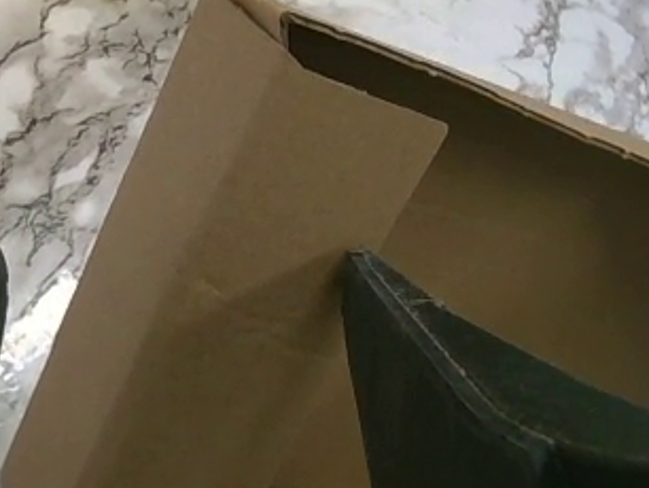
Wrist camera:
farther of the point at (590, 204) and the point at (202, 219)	The point at (590, 204).
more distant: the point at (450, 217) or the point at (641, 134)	The point at (641, 134).
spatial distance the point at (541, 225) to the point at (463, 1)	28.1 centimeters.
